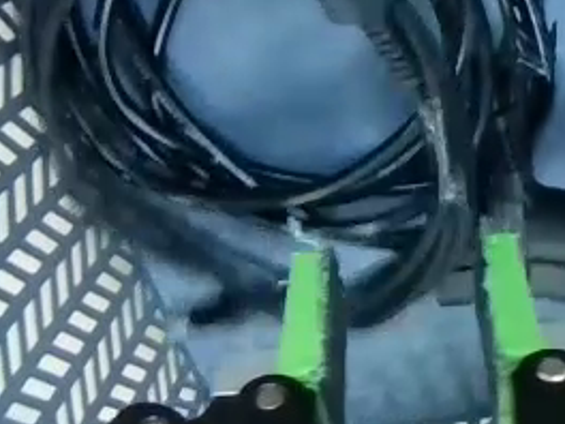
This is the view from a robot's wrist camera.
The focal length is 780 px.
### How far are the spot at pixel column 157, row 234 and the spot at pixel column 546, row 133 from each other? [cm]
about 15.6 centimeters

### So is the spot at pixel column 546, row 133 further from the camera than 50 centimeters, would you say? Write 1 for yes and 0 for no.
0

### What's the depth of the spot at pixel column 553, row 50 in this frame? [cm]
about 24.4 centimeters

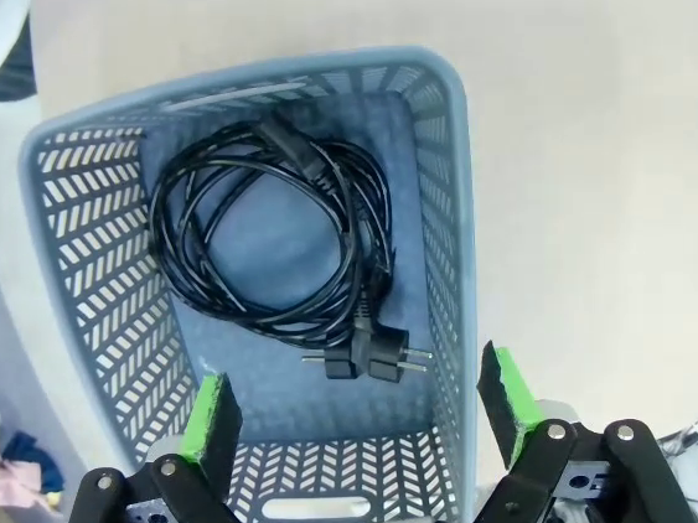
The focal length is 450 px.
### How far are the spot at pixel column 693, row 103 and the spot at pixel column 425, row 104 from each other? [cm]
about 24.7 centimeters

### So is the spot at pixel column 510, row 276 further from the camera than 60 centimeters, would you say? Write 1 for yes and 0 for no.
0

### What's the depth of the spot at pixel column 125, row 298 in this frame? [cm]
about 28.0 centimeters

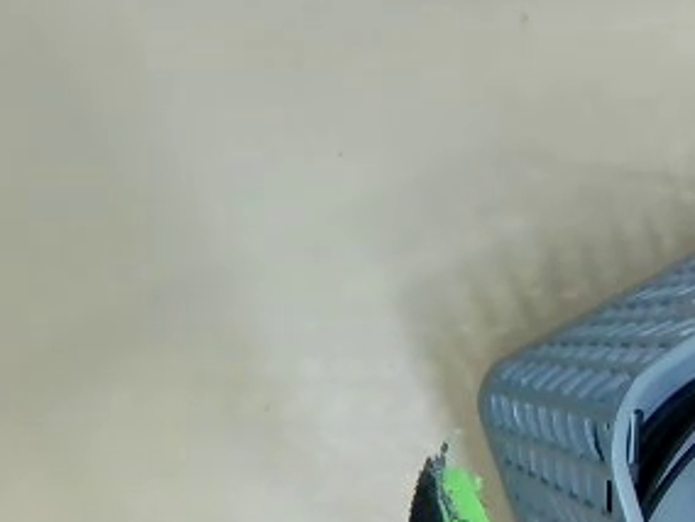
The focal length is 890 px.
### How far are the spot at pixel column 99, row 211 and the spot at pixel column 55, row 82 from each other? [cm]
about 5.2 centimeters

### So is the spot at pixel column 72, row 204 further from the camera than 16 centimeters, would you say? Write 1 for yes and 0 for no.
1

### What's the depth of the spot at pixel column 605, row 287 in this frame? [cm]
about 36.4 centimeters

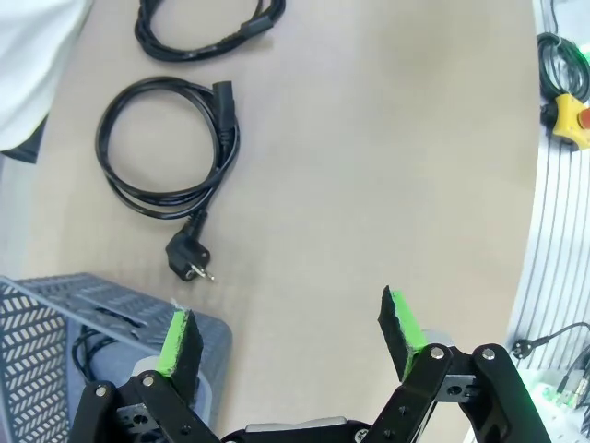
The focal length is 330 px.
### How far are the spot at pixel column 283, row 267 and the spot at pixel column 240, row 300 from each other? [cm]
about 5.5 centimeters

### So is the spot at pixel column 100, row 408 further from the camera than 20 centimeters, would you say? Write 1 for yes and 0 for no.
0

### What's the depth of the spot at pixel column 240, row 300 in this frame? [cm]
about 32.4 centimeters

